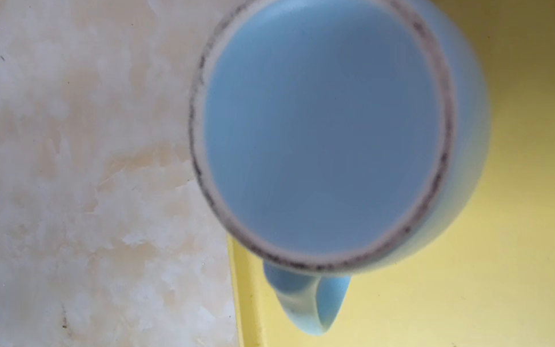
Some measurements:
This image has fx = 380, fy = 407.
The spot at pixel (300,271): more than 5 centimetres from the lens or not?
yes
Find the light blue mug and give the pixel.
(323,116)
